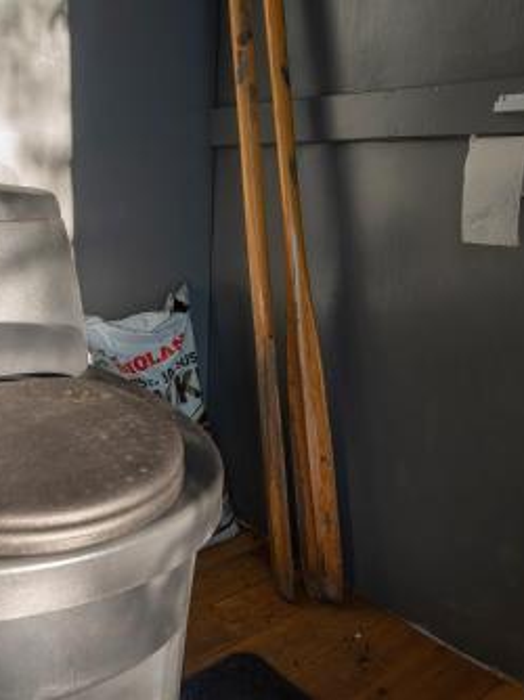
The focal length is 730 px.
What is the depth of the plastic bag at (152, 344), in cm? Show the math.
Opposite edges: (186, 284), (186, 416)
Physical size ~ 27.5 cm
Size in pixels = 416 - 284 = 132 px
Distance = focal length * physical size / size in pixels = 730 * 27.5 / 132 = 152.1 cm
